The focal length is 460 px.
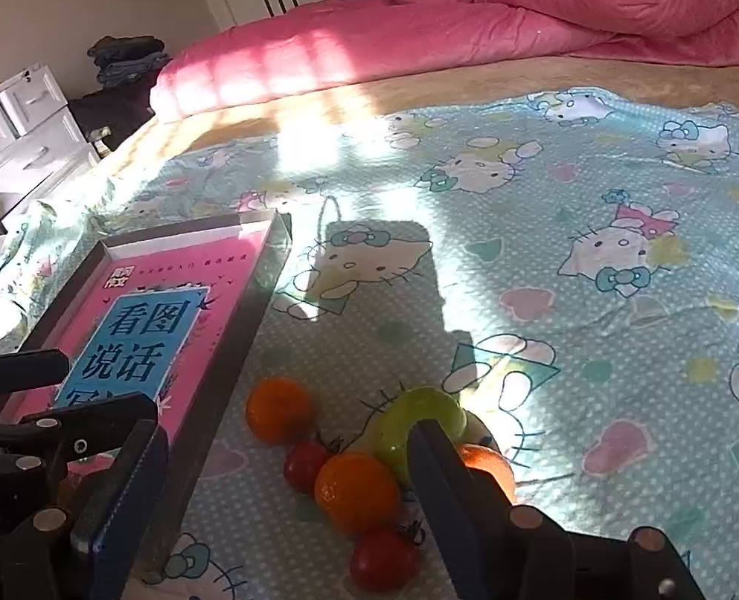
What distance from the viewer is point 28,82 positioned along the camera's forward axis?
3.769ft

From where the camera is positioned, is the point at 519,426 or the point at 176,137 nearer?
the point at 519,426

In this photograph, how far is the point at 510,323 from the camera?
0.279 meters

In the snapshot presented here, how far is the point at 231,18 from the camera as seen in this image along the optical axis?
9.532 ft

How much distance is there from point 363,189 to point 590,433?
1.042 feet

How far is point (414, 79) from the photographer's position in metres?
0.661

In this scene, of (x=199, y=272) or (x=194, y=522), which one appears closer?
(x=194, y=522)

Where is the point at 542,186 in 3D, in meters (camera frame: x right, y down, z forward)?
(0.156, -0.099, 0.380)

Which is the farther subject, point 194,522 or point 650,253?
point 650,253

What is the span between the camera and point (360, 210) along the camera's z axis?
0.415 metres

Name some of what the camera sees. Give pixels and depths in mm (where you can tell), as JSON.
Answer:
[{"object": "tomato", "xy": [384, 558], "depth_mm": 176}, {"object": "apple", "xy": [408, 421]}]

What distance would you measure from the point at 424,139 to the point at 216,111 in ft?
1.745

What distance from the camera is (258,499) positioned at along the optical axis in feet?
0.754

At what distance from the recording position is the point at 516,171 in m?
0.405

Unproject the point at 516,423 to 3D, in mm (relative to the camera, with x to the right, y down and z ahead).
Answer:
(80, 64, 229)

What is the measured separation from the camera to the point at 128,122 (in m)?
1.542

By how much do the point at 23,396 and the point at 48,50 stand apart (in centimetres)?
210.1

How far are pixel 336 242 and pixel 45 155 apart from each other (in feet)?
4.883
